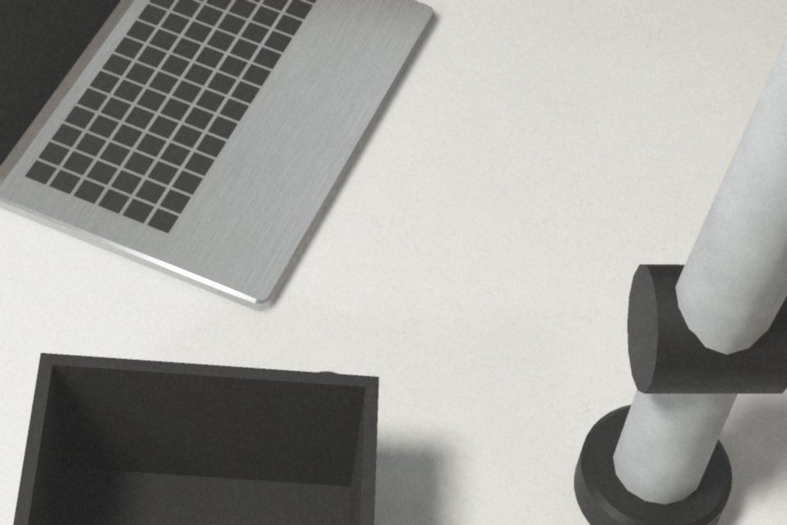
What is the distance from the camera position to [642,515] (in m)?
1.214

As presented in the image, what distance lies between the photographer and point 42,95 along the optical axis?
138.5cm

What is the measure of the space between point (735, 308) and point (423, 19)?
0.517 meters

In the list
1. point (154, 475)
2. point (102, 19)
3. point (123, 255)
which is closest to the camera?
point (154, 475)

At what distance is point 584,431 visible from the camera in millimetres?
1288

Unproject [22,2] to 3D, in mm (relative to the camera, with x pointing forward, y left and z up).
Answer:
(1371, 261, 183)

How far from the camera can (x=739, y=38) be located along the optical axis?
152.0 centimetres

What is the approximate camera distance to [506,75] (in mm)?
1473

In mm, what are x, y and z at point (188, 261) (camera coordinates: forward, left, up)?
(1327, 140, 1)

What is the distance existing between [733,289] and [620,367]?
304mm

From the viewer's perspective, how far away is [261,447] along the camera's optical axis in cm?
120.8

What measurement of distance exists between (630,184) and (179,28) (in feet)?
1.164

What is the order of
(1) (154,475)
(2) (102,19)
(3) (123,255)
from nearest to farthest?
(1) (154,475) → (3) (123,255) → (2) (102,19)

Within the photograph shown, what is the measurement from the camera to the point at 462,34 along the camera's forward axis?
149.4 centimetres

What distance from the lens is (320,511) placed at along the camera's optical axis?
1231 mm

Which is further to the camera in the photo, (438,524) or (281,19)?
(281,19)

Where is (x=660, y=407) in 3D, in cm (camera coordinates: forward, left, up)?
(114.5, -15.7, -8.5)

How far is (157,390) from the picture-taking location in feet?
3.801

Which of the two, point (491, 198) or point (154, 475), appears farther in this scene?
point (491, 198)

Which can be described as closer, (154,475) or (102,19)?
(154,475)

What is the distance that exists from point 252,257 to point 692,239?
0.317 metres

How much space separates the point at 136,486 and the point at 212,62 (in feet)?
1.168

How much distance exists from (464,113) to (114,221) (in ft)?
0.916
